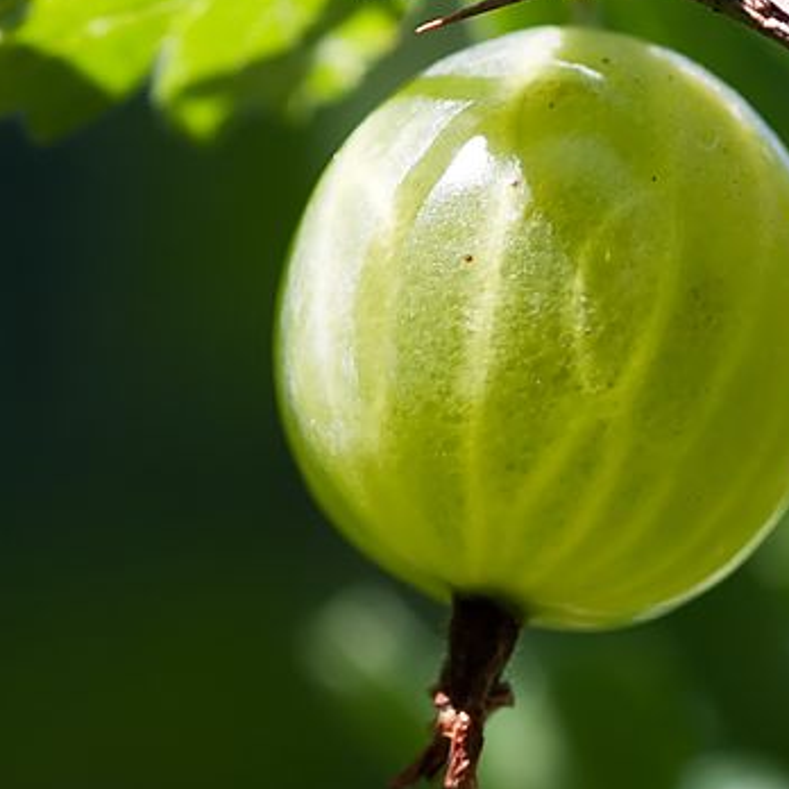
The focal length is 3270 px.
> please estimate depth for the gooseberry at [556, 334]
It's about 0.102 m away.
